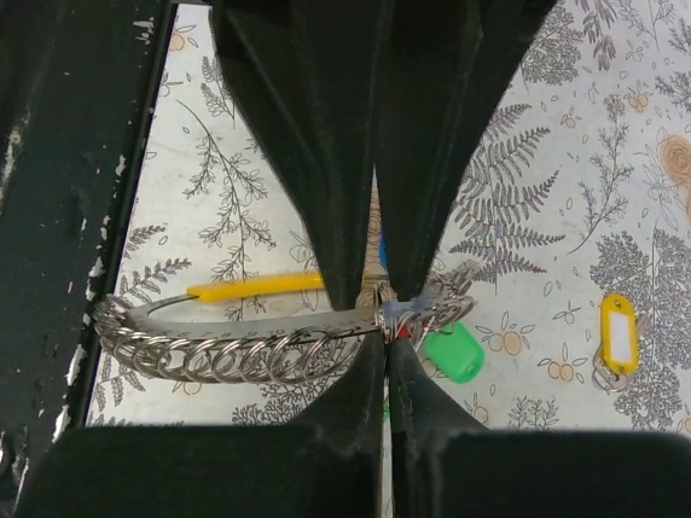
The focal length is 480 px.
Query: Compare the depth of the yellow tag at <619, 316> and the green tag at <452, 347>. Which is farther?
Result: the yellow tag
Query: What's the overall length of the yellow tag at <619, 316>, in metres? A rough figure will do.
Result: 0.05 metres
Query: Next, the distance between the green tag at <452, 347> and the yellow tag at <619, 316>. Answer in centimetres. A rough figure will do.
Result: 11 centimetres
